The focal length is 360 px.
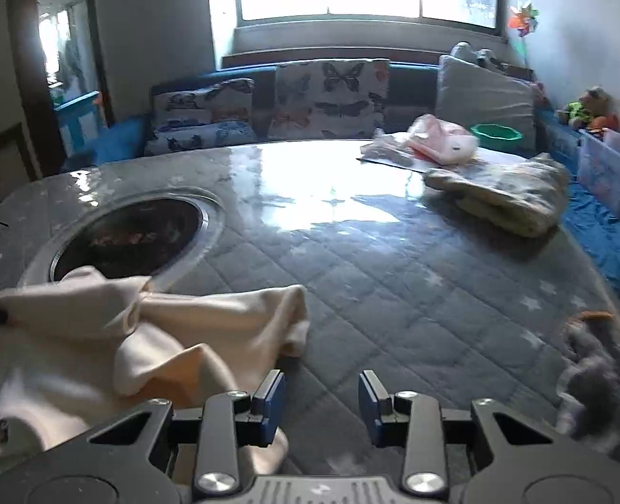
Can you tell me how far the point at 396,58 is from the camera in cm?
202.3

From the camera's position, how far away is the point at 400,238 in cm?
38.7

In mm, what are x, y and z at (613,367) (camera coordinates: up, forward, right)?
(-76, 176, 220)

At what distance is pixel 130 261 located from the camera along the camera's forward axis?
15.44 inches

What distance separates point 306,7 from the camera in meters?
2.280

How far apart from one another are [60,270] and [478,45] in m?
2.924

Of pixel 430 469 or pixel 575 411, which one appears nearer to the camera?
pixel 430 469

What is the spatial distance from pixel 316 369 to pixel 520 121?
1947 millimetres

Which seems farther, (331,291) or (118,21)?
(118,21)

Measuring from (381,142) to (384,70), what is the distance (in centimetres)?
137.2

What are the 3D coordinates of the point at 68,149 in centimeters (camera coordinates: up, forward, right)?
(105.0, 271.4, -229.5)

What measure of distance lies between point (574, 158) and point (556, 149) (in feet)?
0.595

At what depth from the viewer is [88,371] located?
0.208 metres

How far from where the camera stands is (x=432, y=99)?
1.797m

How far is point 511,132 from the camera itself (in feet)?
4.991

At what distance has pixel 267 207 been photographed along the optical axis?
1.522 feet

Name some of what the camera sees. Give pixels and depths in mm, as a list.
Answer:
- round dark inset (128, 239): 437 mm
- quilted cover (416, 296): 309 mm
- grey garment (608, 392): 167 mm

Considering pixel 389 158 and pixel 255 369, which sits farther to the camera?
pixel 389 158
